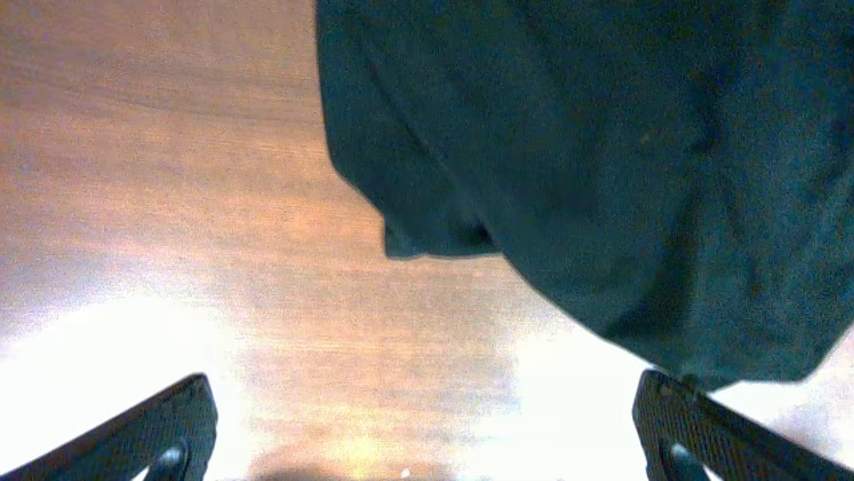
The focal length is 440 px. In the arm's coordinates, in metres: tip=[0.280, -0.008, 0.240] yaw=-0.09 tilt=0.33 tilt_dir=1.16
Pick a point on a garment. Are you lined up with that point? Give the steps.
Garment: at (603, 139)
Where the gripper would land: (392, 236)
Gap right in the image: about 0.170 m
Gap up in the image: about 0.079 m
Image right, in the arm's axes = (cos(yaw), sin(yaw)) = (cos(-0.09), sin(-0.09)) = (0.996, -0.090)
Image up, in the arm's axes = (-sin(yaw), cos(yaw)) = (0.090, 0.996)
Move = gap right * image right + gap up * image up = 0.170 * (0.996, -0.090) + 0.079 * (0.090, 0.996) = (0.176, 0.063) m
Target = tip + move = (0.280, -0.008) + (0.176, 0.063) = (0.456, 0.055) m
Length of the move = sqrt(0.176^2 + 0.063^2) = 0.187 m
Lined up (within 0.02 m)? 0.187 >= 0.02, so no
